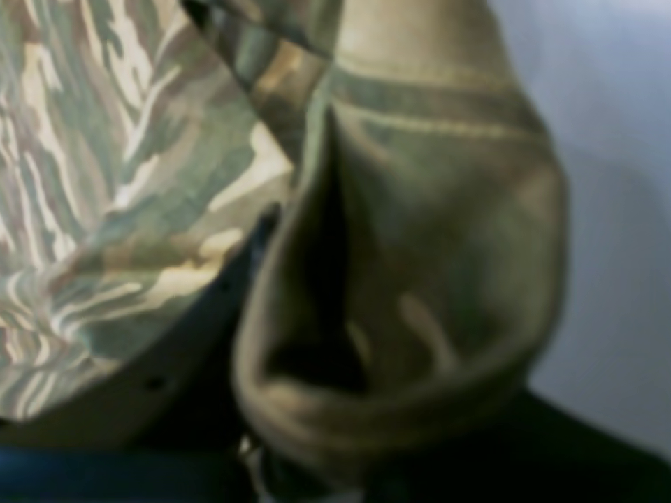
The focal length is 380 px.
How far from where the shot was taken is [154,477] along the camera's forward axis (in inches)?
1.41

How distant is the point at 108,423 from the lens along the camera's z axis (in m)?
0.047

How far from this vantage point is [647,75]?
0.110 metres

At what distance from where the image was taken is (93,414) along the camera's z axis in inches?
1.91

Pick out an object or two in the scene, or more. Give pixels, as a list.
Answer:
- cloth (420, 245)

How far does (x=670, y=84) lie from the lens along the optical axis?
0.108m
